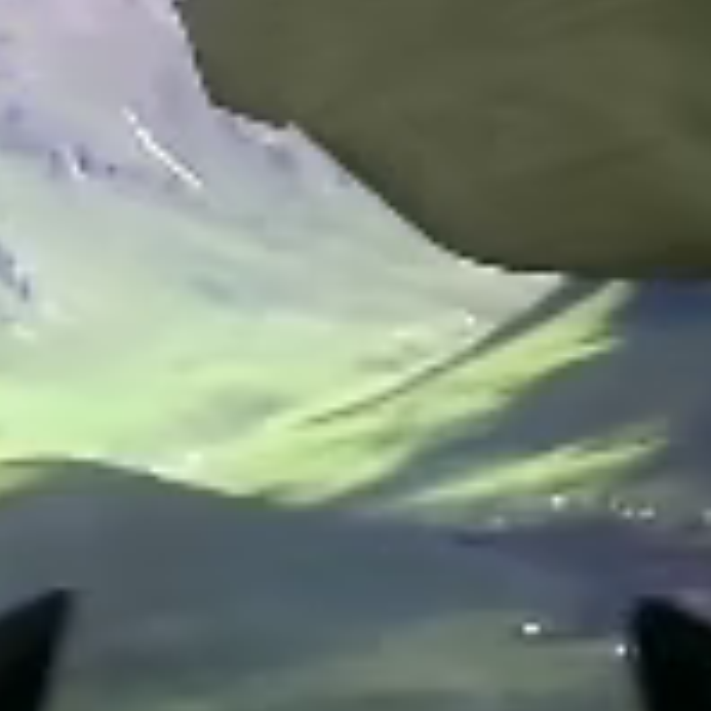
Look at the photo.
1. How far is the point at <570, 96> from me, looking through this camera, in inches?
17.6 inches.
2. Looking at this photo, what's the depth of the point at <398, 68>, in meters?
0.449 meters.
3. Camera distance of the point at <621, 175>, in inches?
17.6 inches.
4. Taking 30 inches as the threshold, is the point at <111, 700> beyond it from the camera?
No.
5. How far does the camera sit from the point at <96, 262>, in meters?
0.433 meters.
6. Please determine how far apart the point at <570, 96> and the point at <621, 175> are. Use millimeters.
24 millimeters.
